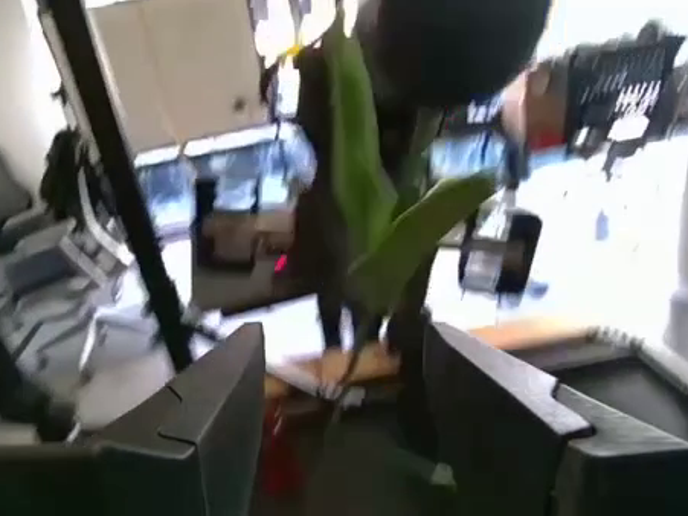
Tell me the distance from the camera to point (19,48).
Close to 2.9 metres.
Tell me the distance from the camera to point (52,394).
Close to 0.8 metres.
Tell me the distance from the camera to point (675,278).
Close to 2.6 metres.
Tell me the distance from the camera to point (543,150).
Close to 2.5 metres.
Tell me the distance from the camera to point (58,245).
Close to 2.3 metres.
Tell me the distance from the camera to point (658,394).
Close to 0.8 metres.
How far off is point (173,477) from point (675,278)?
3.1 metres
